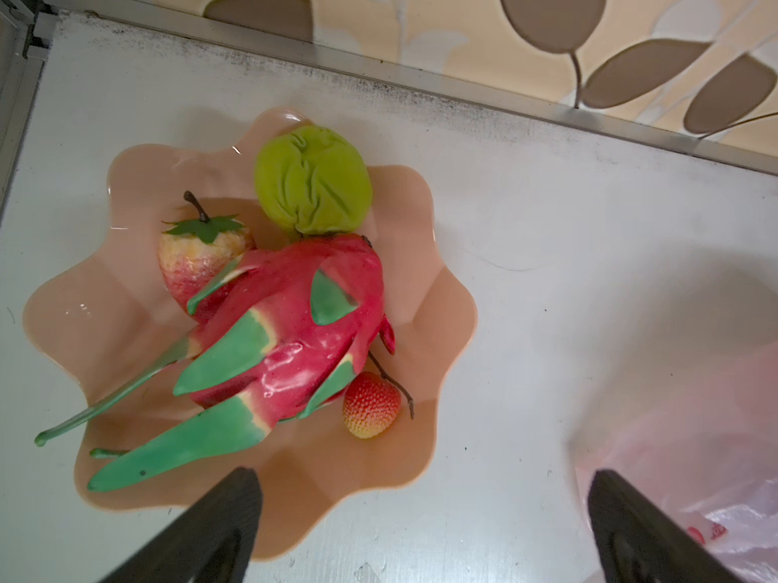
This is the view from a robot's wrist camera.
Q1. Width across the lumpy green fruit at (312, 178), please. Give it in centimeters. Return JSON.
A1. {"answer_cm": 6.5}

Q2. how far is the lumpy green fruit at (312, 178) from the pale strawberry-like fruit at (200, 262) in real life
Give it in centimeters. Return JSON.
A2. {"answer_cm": 8.3}

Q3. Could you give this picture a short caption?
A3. Artificial-looking fruit sits in a wavy-edged peach dish on a white surface.

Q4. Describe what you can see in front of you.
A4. A peach-coloured dish with a scalloped edge holds several fruits, including a dragon fruit with green scales and a wrinkled green one. It stands on a white surface, with a pinkish translucent plastic bag off to the right. A wall or panel with a brown leaf pattern runs along the top, and your dark gripper fingers show at the bottom.

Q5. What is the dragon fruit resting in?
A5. The scalloped peach dish

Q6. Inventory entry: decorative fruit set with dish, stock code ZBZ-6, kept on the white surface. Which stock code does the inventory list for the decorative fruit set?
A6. The decorative fruit set is listed under stock code ZBZ-6.

